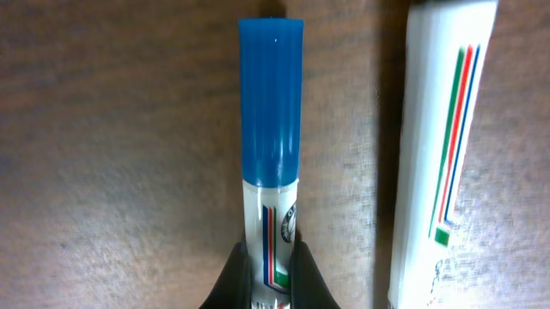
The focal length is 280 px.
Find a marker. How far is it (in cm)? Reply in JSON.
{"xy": [270, 35], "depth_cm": 5.6}
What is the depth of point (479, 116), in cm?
7.8
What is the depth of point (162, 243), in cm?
9.8
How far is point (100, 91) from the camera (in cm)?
7.5
